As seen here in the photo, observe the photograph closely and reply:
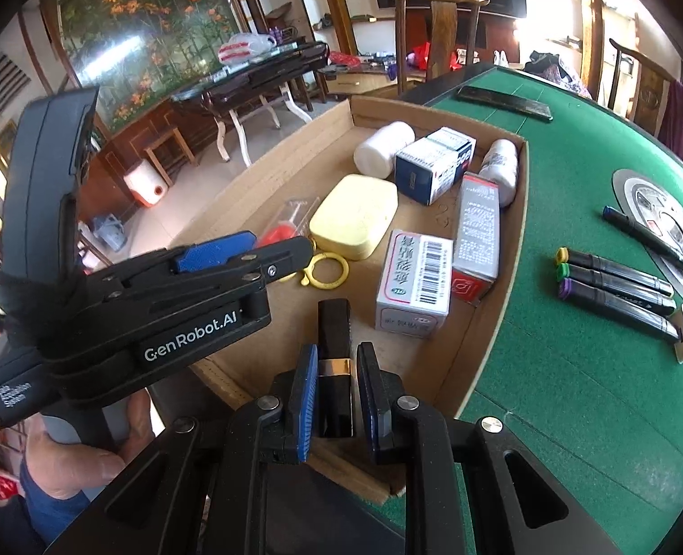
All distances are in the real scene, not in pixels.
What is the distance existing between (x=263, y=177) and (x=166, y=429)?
220 mm

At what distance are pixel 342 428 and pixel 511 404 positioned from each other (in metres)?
0.097

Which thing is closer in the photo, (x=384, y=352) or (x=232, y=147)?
(x=384, y=352)

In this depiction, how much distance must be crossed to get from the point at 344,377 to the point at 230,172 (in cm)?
214.0

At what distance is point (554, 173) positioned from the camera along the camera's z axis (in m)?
0.219

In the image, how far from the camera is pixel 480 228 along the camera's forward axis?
0.153 meters

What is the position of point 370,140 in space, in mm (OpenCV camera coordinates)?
(25, -112, 208)

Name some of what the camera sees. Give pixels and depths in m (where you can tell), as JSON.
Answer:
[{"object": "green table", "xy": [563, 396]}, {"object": "pen", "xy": [644, 238]}, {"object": "candle", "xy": [278, 236]}, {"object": "pale yellow case", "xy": [354, 216], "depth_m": 0.180}, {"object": "white bottle", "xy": [383, 148], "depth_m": 0.203}, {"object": "black lipstick tube", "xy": [334, 333], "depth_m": 0.127}]

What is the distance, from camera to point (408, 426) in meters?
0.069

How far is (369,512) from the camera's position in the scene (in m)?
0.103

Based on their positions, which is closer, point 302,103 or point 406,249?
point 406,249

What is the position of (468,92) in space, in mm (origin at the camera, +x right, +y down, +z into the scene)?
(210, -305, 348)

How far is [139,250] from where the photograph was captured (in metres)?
1.643

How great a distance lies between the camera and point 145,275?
124mm

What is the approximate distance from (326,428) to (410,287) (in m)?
0.073

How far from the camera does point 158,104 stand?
5.950ft

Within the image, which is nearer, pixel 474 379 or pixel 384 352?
pixel 474 379

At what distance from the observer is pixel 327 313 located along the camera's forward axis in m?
0.138
